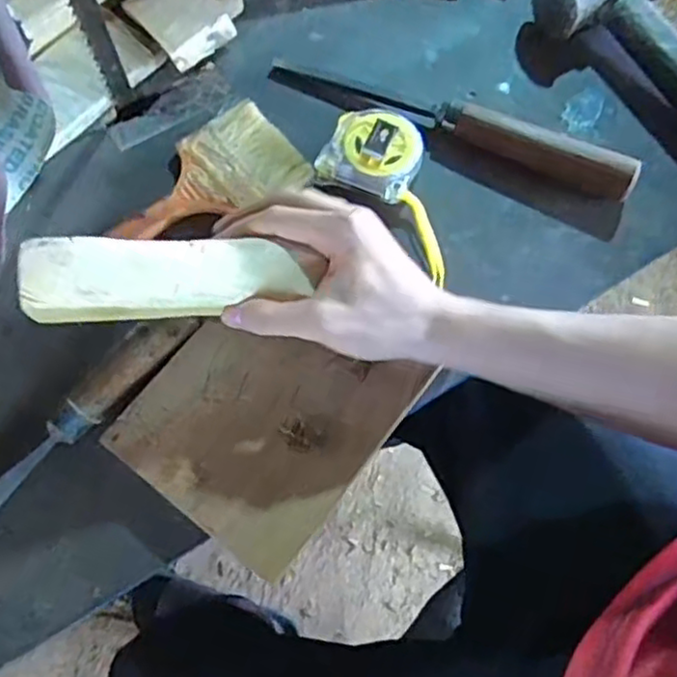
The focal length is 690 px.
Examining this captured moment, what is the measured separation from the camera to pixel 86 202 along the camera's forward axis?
1.738 feet

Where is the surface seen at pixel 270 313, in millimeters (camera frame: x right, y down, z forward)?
(-39, -14, 393)

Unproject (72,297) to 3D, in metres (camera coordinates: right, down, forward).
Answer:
(-0.148, -0.023, 0.383)

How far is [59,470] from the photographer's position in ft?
1.473

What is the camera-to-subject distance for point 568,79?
1.836 ft

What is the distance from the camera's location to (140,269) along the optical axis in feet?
1.286

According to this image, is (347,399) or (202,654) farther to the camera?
(202,654)

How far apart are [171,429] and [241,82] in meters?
0.292

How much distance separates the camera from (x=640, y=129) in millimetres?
551

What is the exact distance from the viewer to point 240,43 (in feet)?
1.873

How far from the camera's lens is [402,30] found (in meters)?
0.562

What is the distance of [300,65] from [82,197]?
0.665 feet

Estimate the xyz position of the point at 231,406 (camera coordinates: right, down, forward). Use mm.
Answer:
(-70, 44, 449)

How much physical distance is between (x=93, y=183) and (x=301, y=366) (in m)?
0.231

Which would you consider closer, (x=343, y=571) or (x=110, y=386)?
(x=110, y=386)

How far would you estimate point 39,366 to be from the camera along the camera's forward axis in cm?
47.6

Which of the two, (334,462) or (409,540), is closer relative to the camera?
(334,462)

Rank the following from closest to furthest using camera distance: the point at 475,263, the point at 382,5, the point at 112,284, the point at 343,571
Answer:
the point at 112,284 → the point at 475,263 → the point at 382,5 → the point at 343,571

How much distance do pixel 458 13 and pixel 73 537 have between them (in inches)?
20.16

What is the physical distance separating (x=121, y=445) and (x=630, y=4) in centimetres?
51.1

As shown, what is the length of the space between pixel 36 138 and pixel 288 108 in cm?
19.4

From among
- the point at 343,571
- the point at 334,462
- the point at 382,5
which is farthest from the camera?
the point at 343,571

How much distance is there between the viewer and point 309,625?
3.571 feet
